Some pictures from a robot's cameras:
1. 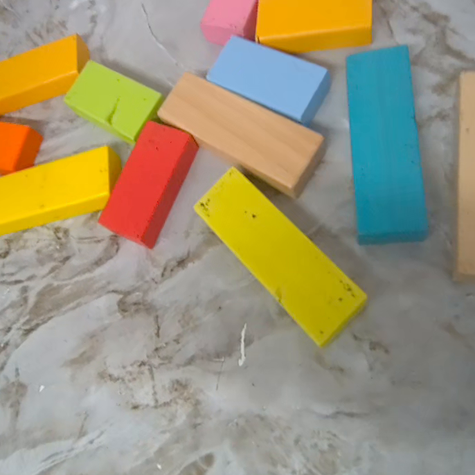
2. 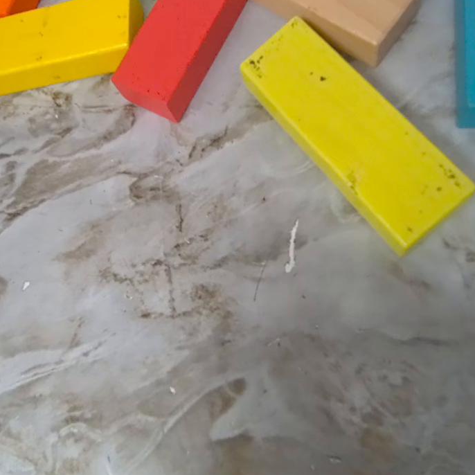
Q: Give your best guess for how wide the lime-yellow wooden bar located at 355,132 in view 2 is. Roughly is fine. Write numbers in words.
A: three centimetres
